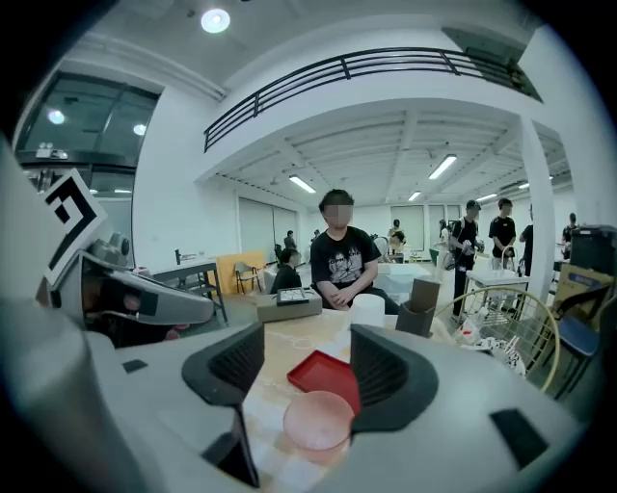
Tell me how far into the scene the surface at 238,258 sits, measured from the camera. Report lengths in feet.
10.4 feet
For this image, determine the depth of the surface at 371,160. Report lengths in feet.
8.7 feet
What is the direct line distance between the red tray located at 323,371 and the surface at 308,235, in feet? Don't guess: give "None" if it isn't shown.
17.6 feet
